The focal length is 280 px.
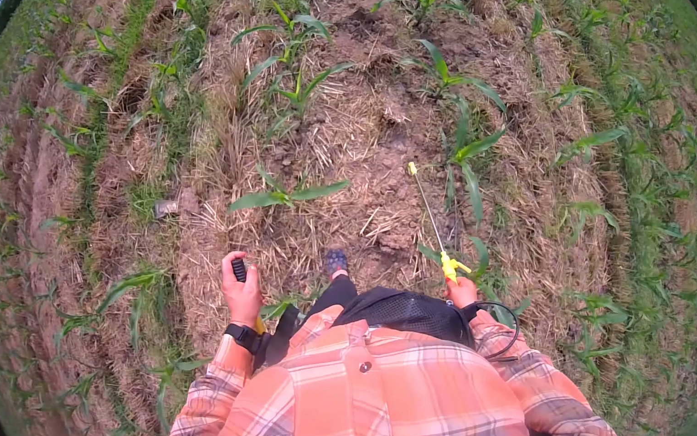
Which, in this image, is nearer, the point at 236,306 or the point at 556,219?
the point at 236,306

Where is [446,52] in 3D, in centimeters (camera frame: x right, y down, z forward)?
(57.5, -98.1, 138.0)

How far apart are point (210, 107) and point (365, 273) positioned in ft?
3.758

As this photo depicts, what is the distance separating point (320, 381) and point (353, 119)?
125.4 centimetres

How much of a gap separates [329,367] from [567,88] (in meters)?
1.687

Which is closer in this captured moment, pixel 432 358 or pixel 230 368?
pixel 432 358

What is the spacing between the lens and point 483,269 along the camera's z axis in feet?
3.230

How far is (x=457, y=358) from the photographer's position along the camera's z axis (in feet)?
0.764

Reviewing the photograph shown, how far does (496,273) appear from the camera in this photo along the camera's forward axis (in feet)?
3.865

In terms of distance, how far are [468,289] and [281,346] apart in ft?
1.319

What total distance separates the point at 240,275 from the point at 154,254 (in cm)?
116.6

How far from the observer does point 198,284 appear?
3.919ft

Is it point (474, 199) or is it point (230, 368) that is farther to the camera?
point (474, 199)

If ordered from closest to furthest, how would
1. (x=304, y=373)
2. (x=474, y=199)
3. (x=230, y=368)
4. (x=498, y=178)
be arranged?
(x=304, y=373) → (x=230, y=368) → (x=474, y=199) → (x=498, y=178)

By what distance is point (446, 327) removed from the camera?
1.182 ft

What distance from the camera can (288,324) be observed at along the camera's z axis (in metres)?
0.544

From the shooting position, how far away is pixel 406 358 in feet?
0.771

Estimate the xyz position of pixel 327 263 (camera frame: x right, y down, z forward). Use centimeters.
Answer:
(-9.3, 19.7, 121.9)

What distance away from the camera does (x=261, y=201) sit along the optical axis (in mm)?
1028

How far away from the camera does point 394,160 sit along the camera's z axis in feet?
4.052

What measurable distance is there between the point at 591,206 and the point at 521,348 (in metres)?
1.223

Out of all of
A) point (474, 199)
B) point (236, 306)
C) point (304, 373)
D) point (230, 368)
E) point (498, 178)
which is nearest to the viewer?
point (304, 373)

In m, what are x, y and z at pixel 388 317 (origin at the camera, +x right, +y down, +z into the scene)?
(0.055, 0.141, 0.377)
